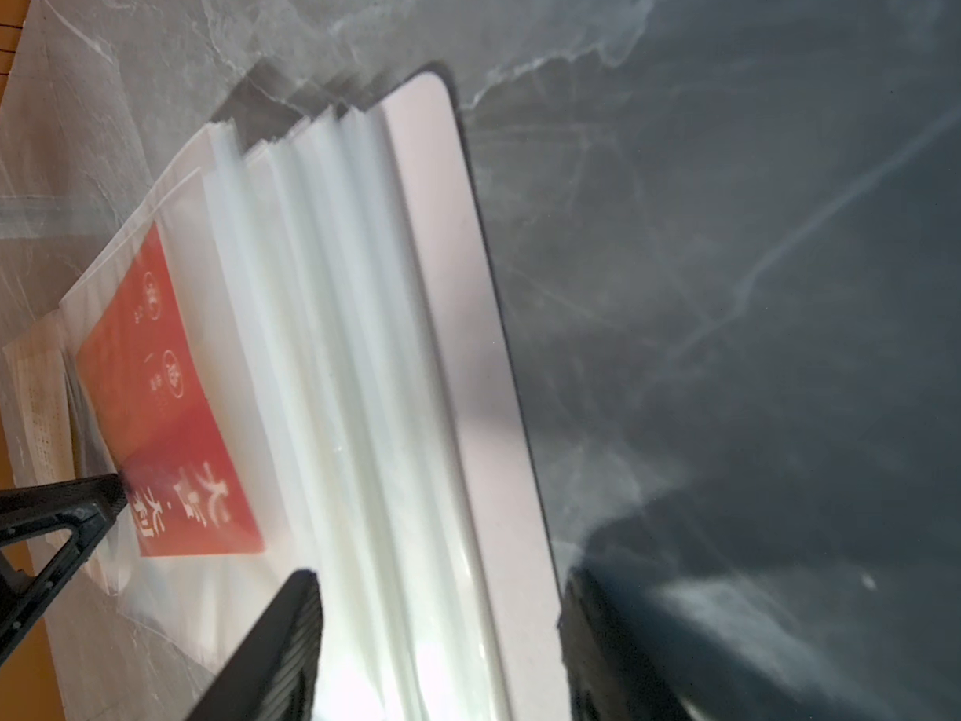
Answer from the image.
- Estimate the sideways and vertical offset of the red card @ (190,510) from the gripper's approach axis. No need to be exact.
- left: 9 cm / down: 6 cm
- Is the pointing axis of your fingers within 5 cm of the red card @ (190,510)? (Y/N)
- N
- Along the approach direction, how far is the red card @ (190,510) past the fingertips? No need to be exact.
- 7 cm
